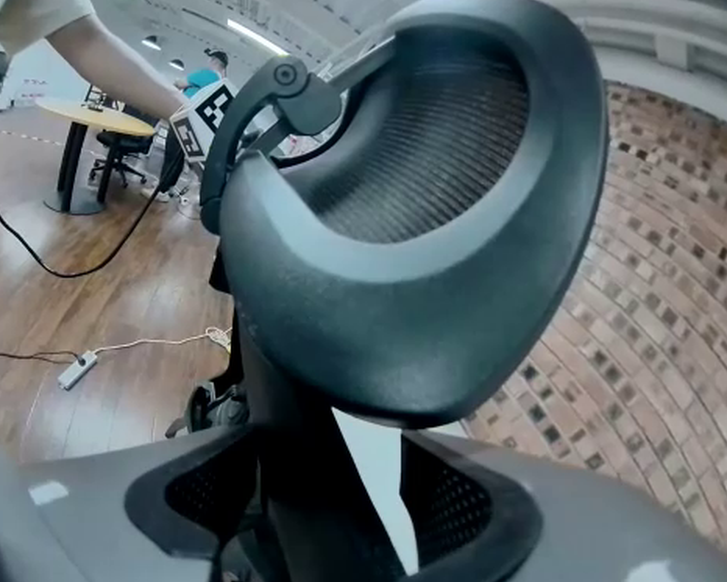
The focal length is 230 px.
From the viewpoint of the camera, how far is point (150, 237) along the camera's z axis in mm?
1448

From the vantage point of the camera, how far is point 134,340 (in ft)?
2.745

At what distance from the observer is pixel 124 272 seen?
3.437 feet

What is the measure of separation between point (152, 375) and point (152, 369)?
0.035 metres

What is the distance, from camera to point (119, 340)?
76.6 centimetres

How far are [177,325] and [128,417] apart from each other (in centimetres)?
62.1

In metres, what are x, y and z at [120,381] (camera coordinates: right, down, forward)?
(-1.040, 0.379, 0.656)

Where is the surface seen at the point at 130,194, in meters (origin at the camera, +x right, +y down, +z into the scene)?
(-2.323, -1.063, 1.643)

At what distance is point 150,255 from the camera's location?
1.325 meters

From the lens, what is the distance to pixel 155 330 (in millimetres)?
970

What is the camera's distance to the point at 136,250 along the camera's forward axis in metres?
1.247

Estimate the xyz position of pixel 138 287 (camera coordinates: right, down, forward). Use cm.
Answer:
(-136.6, -4.7, 105.9)

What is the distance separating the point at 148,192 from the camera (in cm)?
184.1

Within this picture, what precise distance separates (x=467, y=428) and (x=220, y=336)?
1.396m

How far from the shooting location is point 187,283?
4.630 feet
